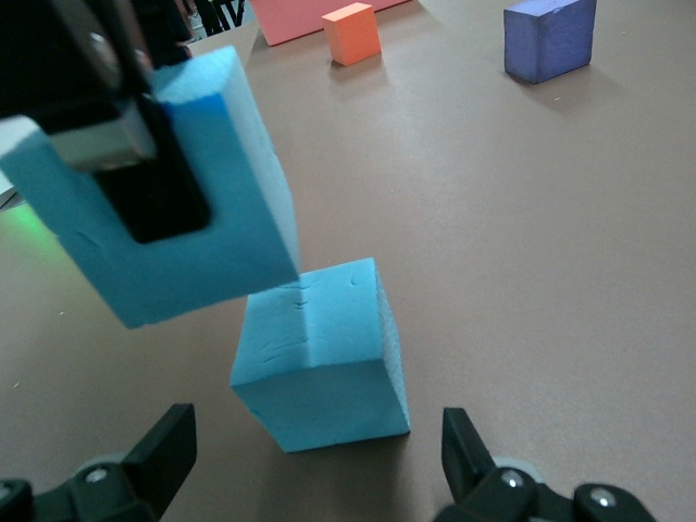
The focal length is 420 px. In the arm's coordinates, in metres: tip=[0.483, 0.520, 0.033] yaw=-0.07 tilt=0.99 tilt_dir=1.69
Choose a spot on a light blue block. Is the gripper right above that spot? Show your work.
Light blue block: at (245, 252)
Spot straight below the gripper: (354, 463)
Gap right in the picture ≈ -0.002 m
Gap up in the picture ≈ 0.019 m
Picture right, in the arm's axes = (cos(yaw), sin(yaw)) = (cos(-0.07), sin(-0.07)) = (0.998, -0.070)
Picture up, in the arm's axes = (-sin(yaw), cos(yaw)) = (0.070, 0.998)
Move = gap right × picture right + gap up × picture up = -0.002 × (0.998, -0.070) + 0.019 × (0.070, 0.998) = (-0.001, 0.019) m
Target = tip + move = (0.483, 0.520) + (-0.001, 0.019) = (0.482, 0.539) m
Distance to move = √((-0.001)² + 0.019²) = 0.019 m
Lined up (within 0.02 m)? 0.019 < 0.02, so yes
